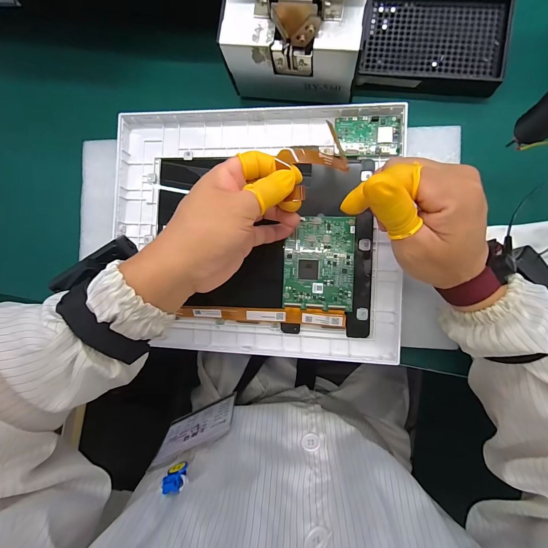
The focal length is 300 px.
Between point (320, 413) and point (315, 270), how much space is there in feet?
0.557

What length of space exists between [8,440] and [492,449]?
0.394 metres

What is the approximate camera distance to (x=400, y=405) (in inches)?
19.33

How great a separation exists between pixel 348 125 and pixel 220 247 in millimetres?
204

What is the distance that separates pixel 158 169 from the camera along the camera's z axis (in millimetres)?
335

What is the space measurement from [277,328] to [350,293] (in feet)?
0.275

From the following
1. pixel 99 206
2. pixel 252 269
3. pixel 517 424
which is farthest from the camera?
pixel 252 269

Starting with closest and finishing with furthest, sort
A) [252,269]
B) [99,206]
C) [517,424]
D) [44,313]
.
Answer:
1. [44,313]
2. [517,424]
3. [99,206]
4. [252,269]

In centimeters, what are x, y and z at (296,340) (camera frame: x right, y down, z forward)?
(2.3, 6.9, 30.8)

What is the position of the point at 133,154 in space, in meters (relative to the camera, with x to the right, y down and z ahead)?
(-0.163, -0.138, 0.342)

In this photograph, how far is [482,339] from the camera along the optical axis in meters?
0.220

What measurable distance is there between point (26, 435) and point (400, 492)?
0.298m

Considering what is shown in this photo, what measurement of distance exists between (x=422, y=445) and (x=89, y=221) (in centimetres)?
96.5

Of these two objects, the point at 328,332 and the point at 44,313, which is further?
the point at 328,332

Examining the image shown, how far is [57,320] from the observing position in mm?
201

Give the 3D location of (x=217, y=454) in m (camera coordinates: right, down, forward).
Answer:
(-0.057, 0.182, 0.299)

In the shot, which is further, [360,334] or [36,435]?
[360,334]

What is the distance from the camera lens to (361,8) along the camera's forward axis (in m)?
0.243

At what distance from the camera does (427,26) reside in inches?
11.93

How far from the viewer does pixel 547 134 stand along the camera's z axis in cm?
22.6

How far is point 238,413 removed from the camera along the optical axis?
0.340 m

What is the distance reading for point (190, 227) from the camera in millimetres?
198

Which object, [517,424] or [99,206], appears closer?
[517,424]
